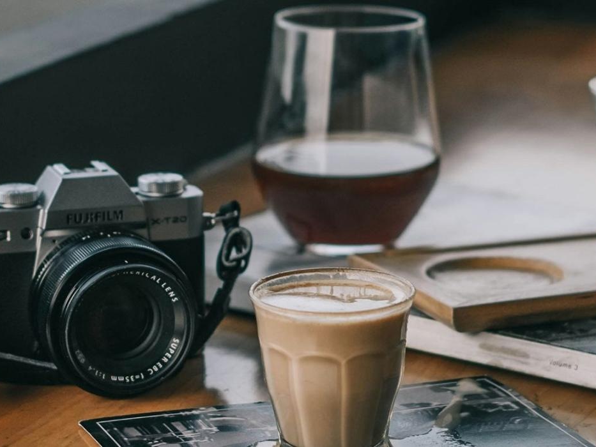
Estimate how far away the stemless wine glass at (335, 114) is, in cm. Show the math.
Opposite edges: (345, 6), (345, 247)
Actual size ≈ 18.6 cm
Size in the image = 247 − 6 = 241 px
Focal length ≈ 1260 px
Distance = focal length × actual size / size in the image = 1260 × 18.6 / 241 = 97.2 cm
